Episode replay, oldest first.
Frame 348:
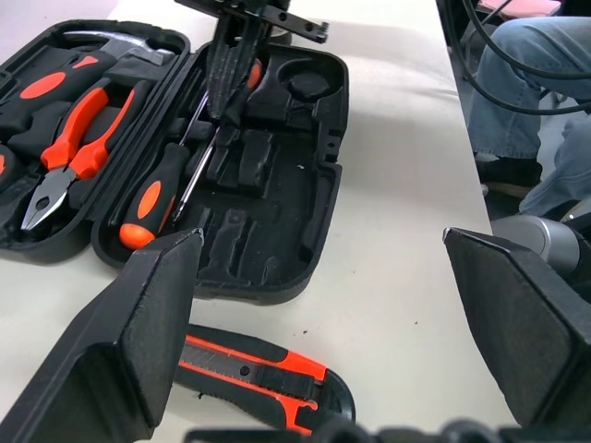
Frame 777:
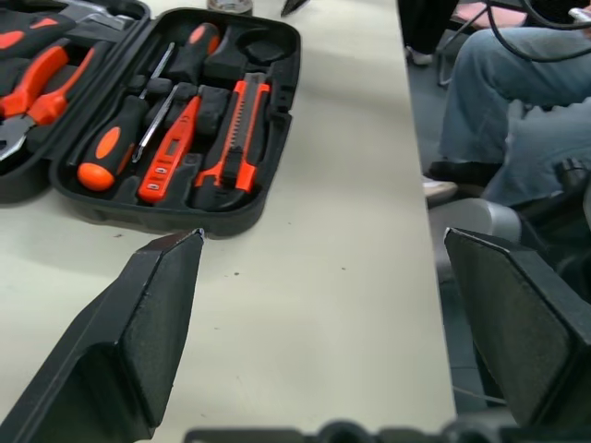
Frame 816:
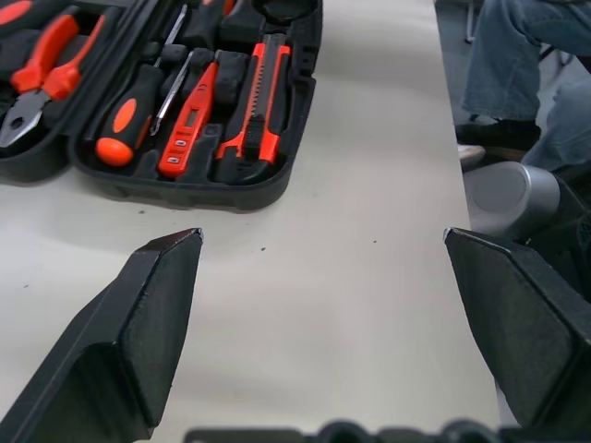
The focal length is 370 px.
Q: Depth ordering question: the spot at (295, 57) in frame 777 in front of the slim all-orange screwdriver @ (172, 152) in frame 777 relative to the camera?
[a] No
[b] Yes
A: [a]
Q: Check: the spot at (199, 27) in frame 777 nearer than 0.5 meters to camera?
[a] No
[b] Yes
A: [b]
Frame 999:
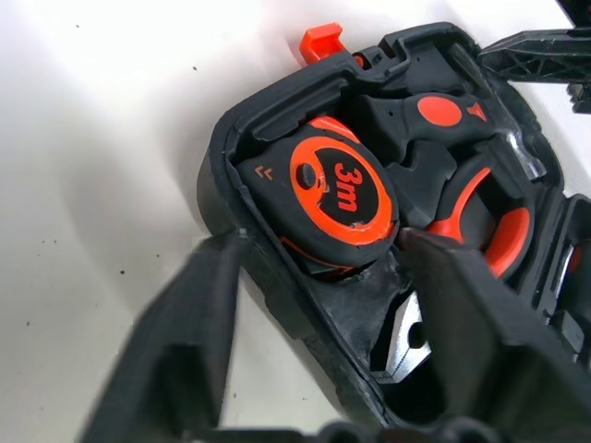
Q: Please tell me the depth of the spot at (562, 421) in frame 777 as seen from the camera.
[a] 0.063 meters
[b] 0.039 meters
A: [a]
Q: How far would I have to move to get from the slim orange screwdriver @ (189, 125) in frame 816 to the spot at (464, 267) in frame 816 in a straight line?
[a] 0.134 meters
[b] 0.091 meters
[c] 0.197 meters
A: [c]
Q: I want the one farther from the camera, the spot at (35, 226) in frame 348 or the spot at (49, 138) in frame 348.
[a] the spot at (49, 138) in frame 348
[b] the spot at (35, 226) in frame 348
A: [a]
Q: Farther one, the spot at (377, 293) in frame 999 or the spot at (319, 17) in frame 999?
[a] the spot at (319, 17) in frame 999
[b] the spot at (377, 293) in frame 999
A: [a]
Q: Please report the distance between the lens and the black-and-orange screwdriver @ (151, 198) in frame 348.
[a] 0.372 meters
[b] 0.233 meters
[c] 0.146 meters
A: [b]
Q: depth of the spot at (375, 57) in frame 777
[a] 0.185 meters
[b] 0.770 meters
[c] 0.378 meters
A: [c]
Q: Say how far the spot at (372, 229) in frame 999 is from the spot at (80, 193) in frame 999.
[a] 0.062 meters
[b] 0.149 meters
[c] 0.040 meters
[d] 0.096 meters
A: [d]
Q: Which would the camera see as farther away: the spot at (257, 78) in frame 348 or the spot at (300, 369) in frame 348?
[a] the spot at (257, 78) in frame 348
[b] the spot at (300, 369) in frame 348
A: [a]
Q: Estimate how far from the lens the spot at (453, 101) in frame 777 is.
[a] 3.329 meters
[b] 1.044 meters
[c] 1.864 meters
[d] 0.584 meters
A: [b]
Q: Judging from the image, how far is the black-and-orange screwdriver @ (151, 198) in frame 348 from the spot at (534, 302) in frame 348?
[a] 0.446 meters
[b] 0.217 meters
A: [b]
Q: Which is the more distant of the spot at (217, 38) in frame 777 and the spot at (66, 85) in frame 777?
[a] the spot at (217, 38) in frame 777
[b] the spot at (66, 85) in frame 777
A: [a]
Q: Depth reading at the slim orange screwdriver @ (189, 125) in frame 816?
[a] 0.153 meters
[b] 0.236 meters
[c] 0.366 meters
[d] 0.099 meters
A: [b]
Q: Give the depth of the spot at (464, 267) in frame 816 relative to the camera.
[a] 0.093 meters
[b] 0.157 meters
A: [a]
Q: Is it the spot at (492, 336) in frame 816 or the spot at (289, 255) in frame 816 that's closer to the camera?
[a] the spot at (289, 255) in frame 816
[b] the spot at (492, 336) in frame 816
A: [b]
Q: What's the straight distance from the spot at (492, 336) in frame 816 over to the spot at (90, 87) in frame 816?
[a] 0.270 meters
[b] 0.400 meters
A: [a]
